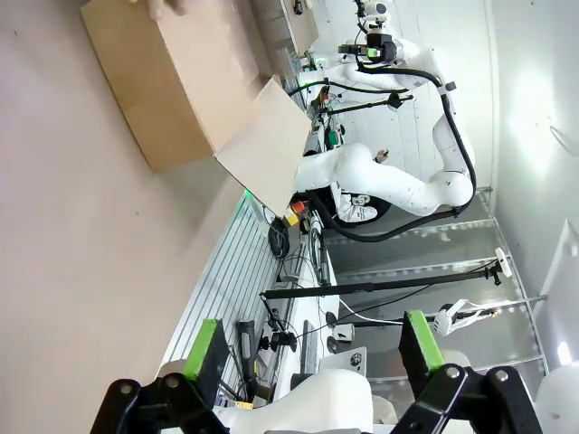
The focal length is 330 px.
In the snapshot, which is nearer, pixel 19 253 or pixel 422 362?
pixel 422 362

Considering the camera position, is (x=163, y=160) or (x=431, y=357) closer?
(x=431, y=357)

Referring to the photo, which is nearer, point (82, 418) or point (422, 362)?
point (422, 362)

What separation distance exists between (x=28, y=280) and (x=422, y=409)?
0.353m

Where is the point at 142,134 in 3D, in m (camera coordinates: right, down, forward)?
(-0.203, -0.131, 0.437)

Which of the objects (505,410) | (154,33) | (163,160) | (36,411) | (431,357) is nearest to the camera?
(505,410)

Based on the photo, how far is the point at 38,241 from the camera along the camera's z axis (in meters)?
0.285

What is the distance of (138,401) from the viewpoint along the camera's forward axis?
9.3 cm

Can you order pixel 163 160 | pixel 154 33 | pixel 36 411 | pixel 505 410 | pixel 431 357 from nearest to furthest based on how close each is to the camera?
pixel 505 410 < pixel 431 357 < pixel 36 411 < pixel 154 33 < pixel 163 160

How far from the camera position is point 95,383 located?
0.324m

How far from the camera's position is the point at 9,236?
246 mm

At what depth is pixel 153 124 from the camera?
424 mm

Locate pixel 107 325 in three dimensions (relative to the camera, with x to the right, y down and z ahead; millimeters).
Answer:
(-231, 133, 377)

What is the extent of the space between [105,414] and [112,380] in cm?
35.1

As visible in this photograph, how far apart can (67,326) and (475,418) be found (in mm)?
385

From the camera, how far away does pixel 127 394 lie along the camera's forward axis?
0.301ft

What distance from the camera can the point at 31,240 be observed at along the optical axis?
275 mm

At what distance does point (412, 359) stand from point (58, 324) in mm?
354

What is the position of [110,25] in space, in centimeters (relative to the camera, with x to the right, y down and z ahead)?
(-22.2, -25.7, 33.0)

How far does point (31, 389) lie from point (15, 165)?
0.229 meters

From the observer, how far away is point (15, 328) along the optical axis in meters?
0.233

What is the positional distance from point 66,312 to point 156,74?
12.30 inches

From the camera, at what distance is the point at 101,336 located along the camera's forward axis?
36.1 cm
